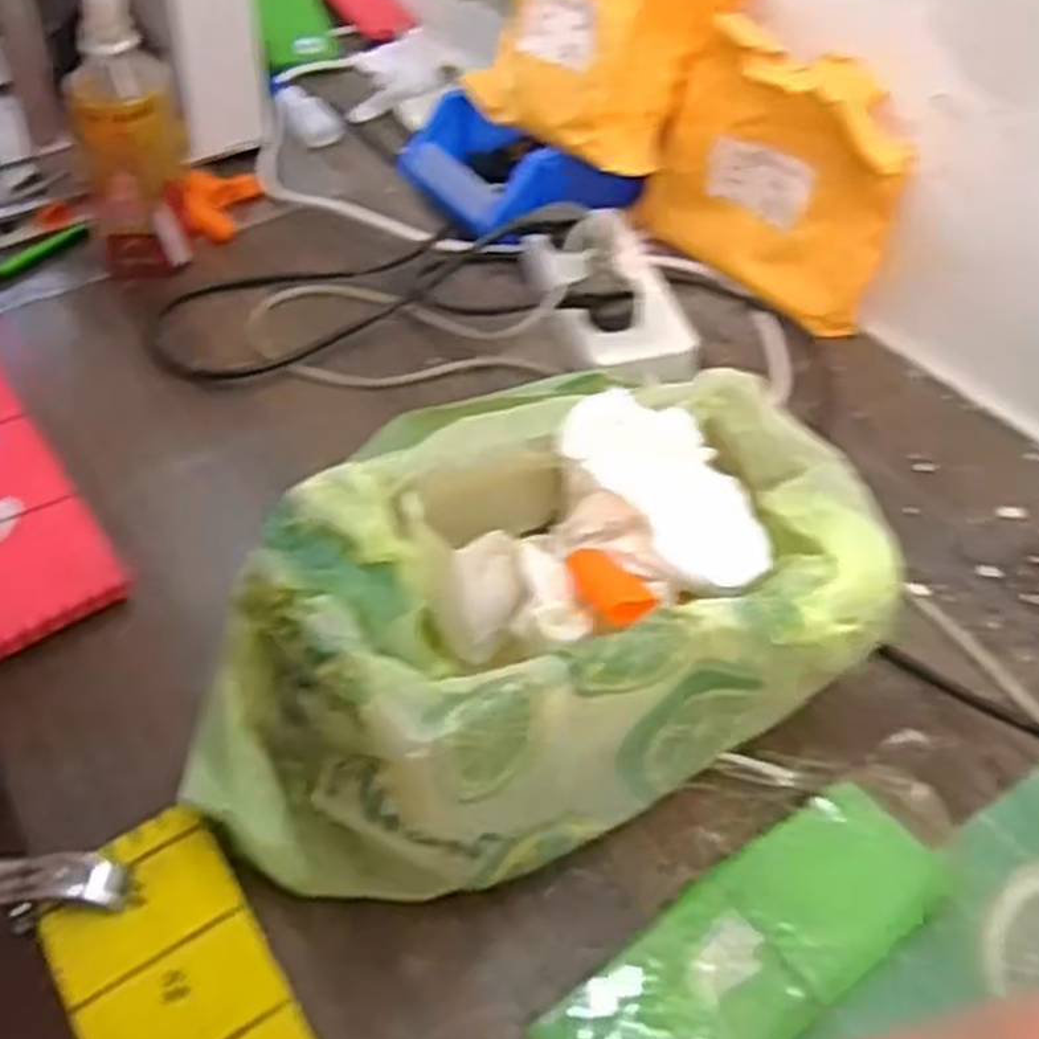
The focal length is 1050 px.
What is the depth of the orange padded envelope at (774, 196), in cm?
69.8
